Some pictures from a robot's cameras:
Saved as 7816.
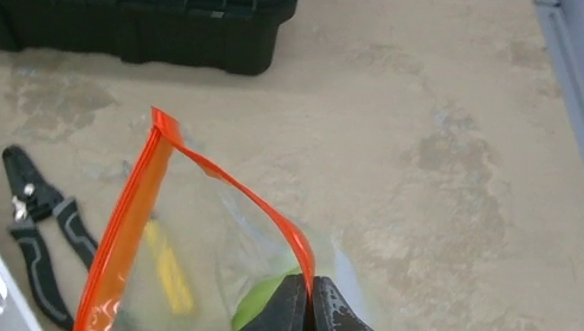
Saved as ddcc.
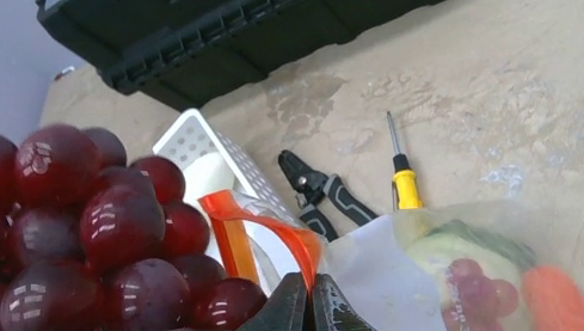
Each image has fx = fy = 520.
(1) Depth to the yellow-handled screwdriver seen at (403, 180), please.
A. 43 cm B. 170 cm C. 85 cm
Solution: A.
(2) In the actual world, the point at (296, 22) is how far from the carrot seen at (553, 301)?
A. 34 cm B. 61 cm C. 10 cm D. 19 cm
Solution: A.
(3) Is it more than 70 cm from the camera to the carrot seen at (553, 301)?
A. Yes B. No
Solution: B.
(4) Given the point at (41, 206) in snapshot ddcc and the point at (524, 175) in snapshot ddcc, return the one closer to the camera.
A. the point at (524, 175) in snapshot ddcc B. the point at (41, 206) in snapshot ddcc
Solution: B.
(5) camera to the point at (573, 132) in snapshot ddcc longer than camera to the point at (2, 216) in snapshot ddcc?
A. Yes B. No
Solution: A.
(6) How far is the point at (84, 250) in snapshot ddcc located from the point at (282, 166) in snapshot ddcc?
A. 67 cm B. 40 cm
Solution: B.
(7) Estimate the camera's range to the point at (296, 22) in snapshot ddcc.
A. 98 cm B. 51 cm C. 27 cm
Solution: B.
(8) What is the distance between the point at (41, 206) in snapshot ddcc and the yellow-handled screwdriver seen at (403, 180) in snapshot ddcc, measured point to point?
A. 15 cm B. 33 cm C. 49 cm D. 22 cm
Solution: B.
